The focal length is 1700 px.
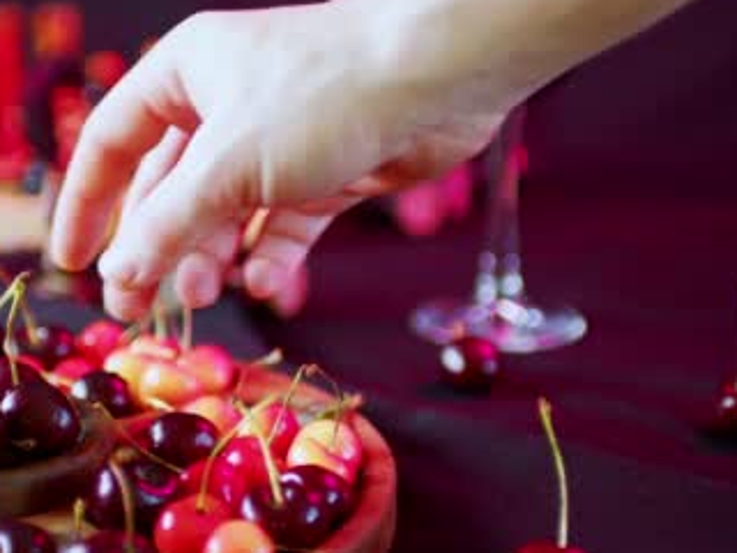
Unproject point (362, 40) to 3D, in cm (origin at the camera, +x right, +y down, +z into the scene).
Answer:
(0, -8, 57)

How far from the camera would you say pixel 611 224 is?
53.0 inches

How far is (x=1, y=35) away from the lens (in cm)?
166

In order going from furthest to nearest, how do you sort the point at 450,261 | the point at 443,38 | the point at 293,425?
the point at 450,261
the point at 293,425
the point at 443,38

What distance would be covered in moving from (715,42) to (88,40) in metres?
0.72

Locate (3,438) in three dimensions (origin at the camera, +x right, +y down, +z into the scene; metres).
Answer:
(-0.13, 0.06, 0.60)

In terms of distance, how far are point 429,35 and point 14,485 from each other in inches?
8.4

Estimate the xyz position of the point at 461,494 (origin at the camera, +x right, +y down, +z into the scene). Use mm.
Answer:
(38, 88, 695)

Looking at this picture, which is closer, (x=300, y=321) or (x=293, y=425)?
(x=293, y=425)

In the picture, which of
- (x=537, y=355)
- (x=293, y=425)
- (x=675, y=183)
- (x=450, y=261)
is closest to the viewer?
(x=293, y=425)

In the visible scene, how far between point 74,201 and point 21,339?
0.12 meters

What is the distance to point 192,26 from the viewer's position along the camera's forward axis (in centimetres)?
63

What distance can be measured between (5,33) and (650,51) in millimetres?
632

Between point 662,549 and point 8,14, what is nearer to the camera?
point 662,549

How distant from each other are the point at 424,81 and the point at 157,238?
0.37 ft

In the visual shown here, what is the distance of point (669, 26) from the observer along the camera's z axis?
1647 mm

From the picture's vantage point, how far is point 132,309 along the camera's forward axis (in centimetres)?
68

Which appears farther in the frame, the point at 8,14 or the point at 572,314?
the point at 8,14

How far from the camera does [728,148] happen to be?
63.1 inches

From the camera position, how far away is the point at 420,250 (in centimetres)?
126

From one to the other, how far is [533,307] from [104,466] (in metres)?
0.51

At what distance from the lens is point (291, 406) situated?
0.75 m

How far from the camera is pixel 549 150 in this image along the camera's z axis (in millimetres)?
1637
